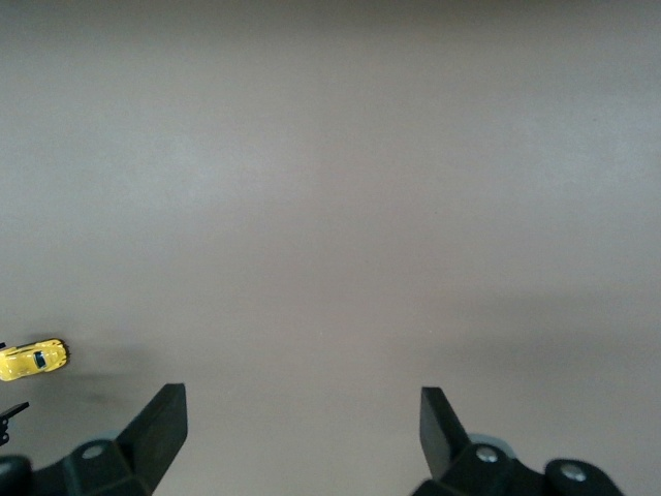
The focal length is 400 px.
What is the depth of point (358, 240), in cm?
57.4
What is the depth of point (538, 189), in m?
0.551
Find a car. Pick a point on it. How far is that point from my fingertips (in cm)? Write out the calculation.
Where the fingertips would meet: pixel (306, 395), depth ≈ 16.4 cm
Car: pixel (33, 359), depth ≈ 57.4 cm
Forward = object depth − fingertip depth = 57.4 − 16.4 = 41.0 cm
Right of the fingertips ≈ -42.4 cm
Down from the fingertips ≈ 9.9 cm
Distance = √(forward² + right² + down²) = √(41.0² + (-42.4)² + 9.9²) = 59.8 cm
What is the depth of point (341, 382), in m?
0.593
